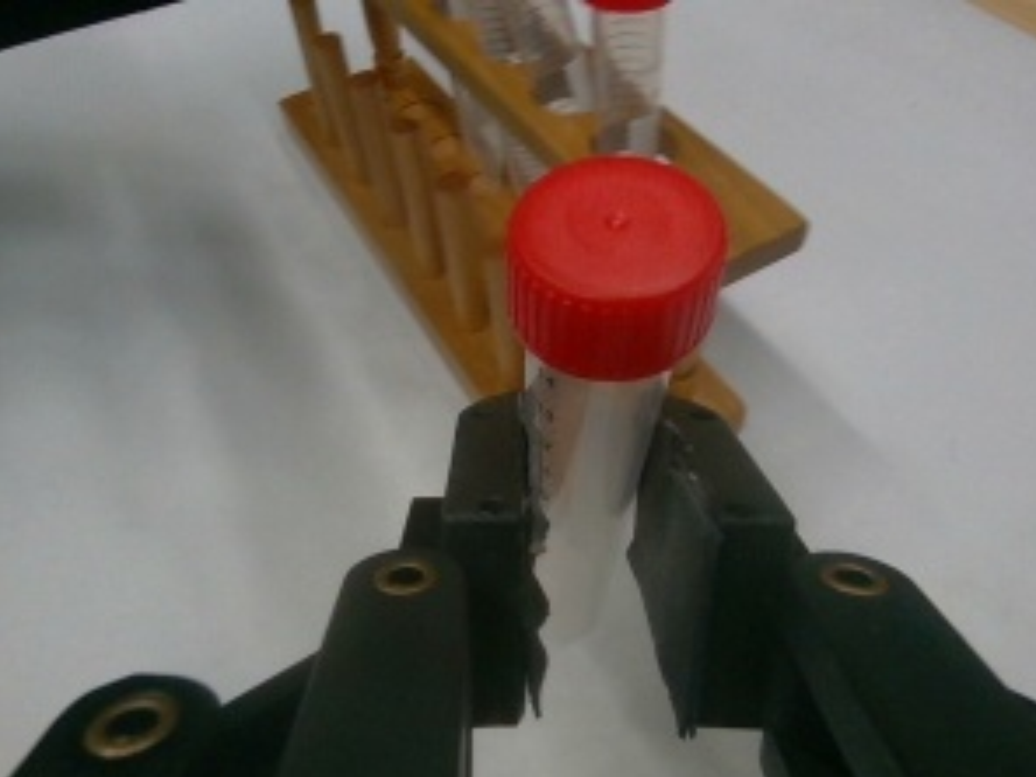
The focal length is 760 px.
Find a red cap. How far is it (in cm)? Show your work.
Position in the image: (617, 236)
Edge pixels: (617, 159), (617, 379)
Size in the image = 379 − 159 = 220 px
Physical size ≈ 1.7 cm
Distance from the camera = focal length × physical size ÷ size in the image = 760 × 1.7 ÷ 220 = 5.9 cm
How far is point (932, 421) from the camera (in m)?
0.242
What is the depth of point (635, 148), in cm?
18.9
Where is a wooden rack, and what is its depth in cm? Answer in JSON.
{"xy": [372, 124], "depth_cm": 25.0}
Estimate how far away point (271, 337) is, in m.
0.277
